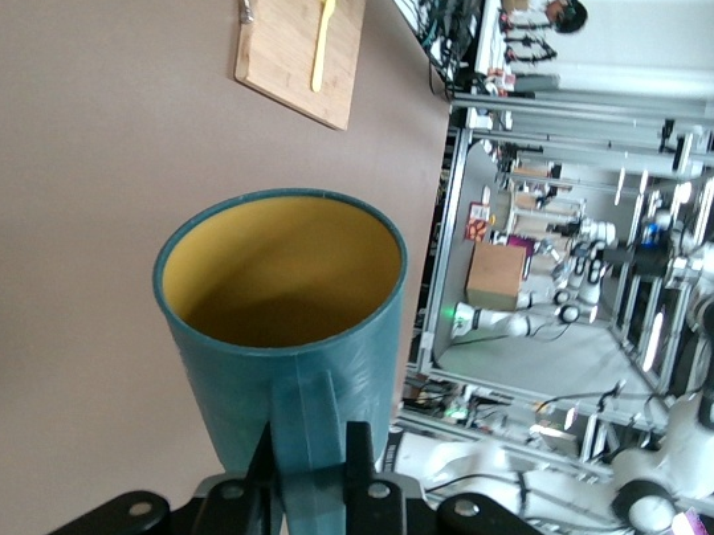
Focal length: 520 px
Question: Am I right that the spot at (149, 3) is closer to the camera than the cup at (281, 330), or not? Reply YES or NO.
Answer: NO

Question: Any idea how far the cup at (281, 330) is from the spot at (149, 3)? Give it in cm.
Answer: about 36.1 centimeters

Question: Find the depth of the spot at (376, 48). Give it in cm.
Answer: about 99.2 centimeters

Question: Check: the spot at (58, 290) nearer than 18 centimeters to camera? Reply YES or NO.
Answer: NO

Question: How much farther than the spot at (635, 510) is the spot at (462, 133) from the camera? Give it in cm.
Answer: about 124.0 centimeters

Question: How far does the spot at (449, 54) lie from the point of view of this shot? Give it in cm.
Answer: about 152.9 centimeters

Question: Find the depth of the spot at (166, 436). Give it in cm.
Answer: about 58.4 centimeters

